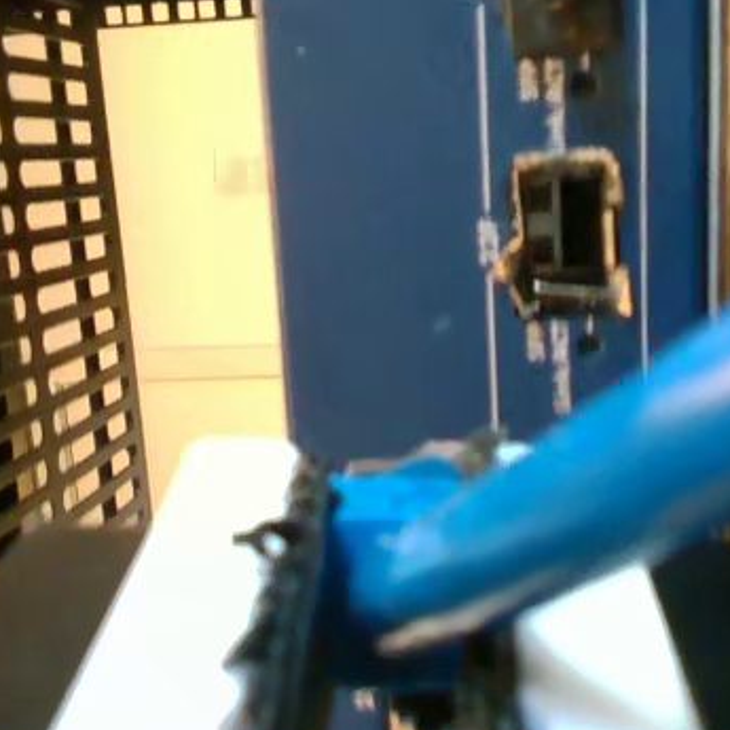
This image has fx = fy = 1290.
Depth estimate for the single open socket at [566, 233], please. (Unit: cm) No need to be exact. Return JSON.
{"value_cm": 13}
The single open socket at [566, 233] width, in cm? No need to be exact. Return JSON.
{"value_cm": 1}
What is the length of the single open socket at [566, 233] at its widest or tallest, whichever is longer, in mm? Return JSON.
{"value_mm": 16}
